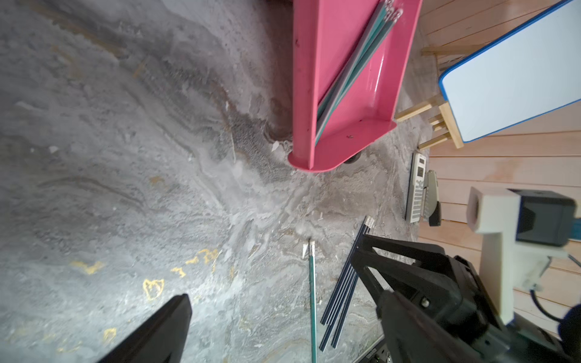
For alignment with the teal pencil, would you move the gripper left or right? right
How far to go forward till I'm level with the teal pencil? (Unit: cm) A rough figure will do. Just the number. 14
